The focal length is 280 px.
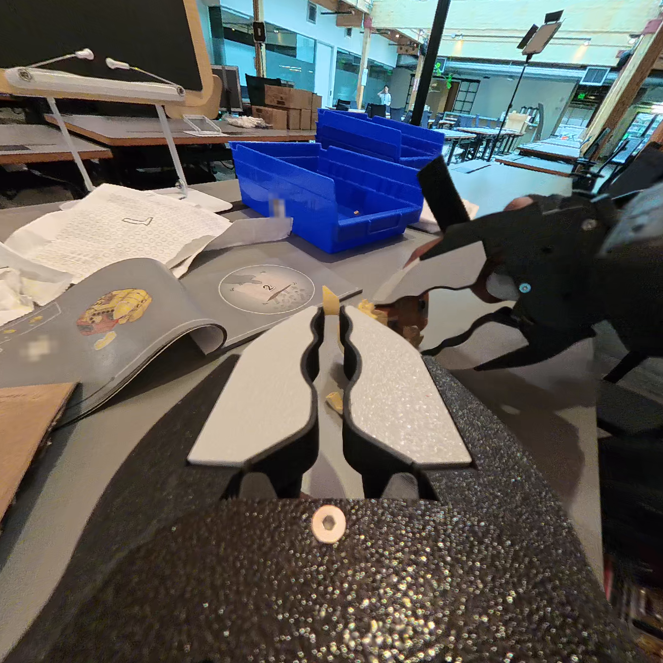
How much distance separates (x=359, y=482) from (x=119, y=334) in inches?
8.08

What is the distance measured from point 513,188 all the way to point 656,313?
1691 mm

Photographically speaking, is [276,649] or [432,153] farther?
[432,153]

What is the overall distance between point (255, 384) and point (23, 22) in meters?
0.583

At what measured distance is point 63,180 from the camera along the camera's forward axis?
1.223 meters

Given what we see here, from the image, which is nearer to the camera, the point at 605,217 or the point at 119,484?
the point at 119,484

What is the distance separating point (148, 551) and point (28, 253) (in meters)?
0.410

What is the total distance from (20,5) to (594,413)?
75.5cm

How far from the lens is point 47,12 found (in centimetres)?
35.3

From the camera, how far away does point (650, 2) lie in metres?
4.045

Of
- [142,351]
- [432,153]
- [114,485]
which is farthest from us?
[432,153]

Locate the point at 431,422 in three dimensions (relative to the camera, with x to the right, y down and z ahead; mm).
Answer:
(26, 23, 72)

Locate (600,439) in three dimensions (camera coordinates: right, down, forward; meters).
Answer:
(0.232, 0.093, 0.242)

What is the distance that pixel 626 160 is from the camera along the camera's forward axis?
11.556 ft

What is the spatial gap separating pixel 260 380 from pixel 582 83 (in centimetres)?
782.1

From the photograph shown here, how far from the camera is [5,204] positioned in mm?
2255

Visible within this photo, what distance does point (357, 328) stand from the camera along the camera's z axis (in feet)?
0.355

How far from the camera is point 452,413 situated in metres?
0.074

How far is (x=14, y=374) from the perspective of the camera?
20.3 cm

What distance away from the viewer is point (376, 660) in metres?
0.036

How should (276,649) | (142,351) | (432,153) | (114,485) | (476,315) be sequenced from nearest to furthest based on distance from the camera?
(276,649) < (114,485) < (142,351) < (476,315) < (432,153)

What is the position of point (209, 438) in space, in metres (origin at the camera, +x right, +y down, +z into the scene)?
(-0.029, 0.026, 0.067)

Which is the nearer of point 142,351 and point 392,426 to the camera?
point 392,426
